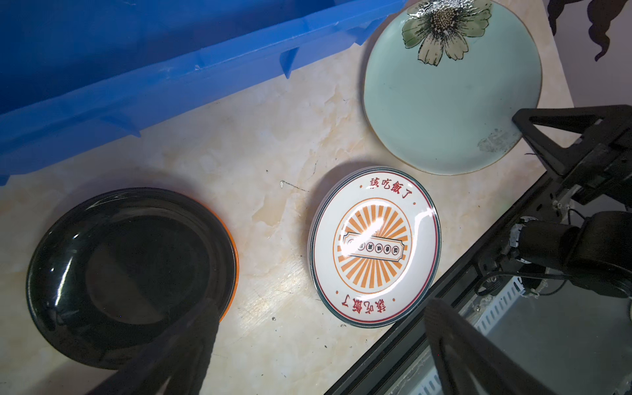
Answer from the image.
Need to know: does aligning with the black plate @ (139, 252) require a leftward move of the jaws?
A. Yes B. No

A. Yes

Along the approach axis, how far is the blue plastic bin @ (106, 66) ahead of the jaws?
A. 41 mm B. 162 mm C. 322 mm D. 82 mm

B. 162 mm

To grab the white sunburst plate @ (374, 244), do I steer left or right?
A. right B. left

A. right

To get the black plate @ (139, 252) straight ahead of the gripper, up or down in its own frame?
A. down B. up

A. down

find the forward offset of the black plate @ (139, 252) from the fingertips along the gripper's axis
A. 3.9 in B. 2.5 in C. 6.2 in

A. 3.9 in

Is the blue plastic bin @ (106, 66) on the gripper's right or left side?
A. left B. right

A. left

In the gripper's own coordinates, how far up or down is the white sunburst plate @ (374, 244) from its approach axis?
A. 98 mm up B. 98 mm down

B. 98 mm down

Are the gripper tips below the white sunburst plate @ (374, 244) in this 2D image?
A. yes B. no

A. yes

